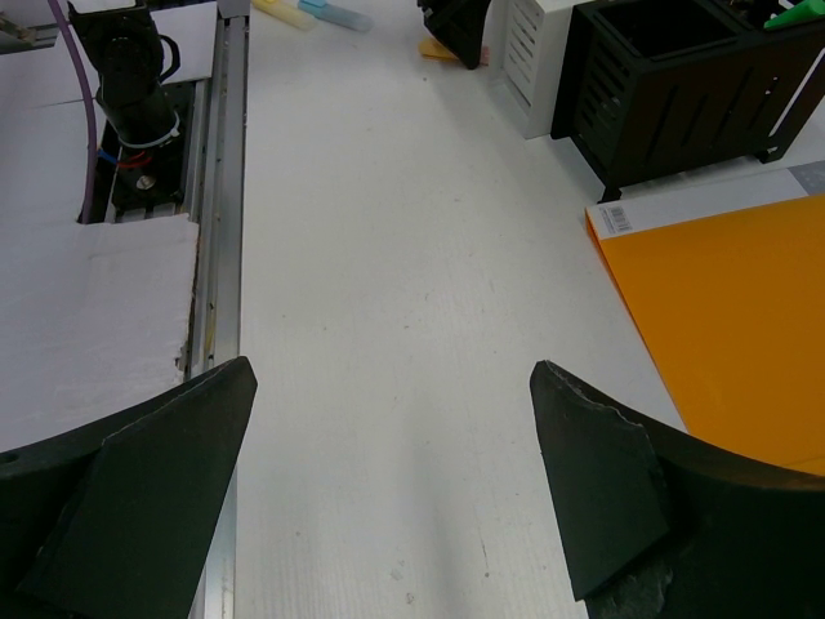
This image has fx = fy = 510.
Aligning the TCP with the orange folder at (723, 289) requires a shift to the right.
